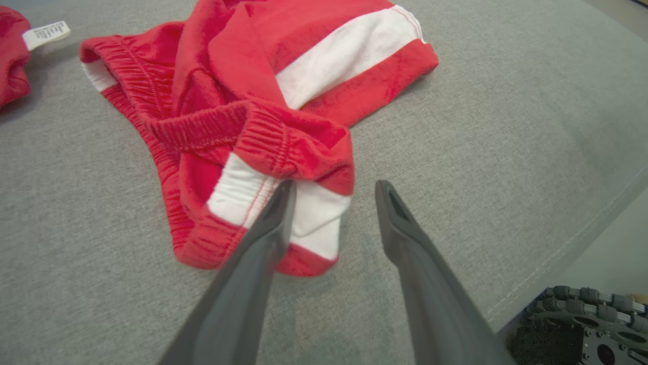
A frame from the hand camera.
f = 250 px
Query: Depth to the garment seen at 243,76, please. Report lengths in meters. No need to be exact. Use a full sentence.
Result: The distance between the lens and the garment seen at 243,76 is 0.12 metres.
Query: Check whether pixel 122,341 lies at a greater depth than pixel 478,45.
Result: No.
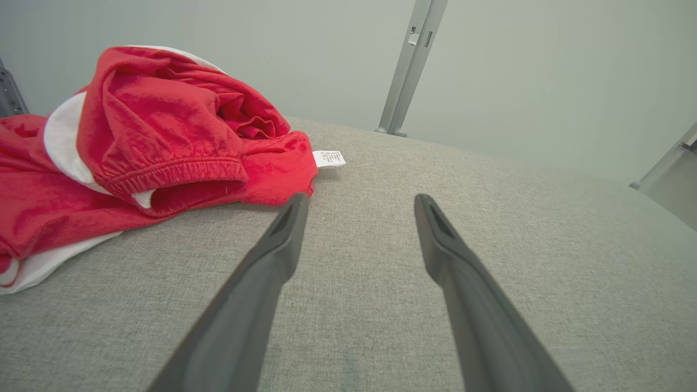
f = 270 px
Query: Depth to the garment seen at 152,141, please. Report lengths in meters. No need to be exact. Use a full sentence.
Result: The distance between the lens and the garment seen at 152,141 is 0.17 metres.
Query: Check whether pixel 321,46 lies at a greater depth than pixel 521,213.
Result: Yes.
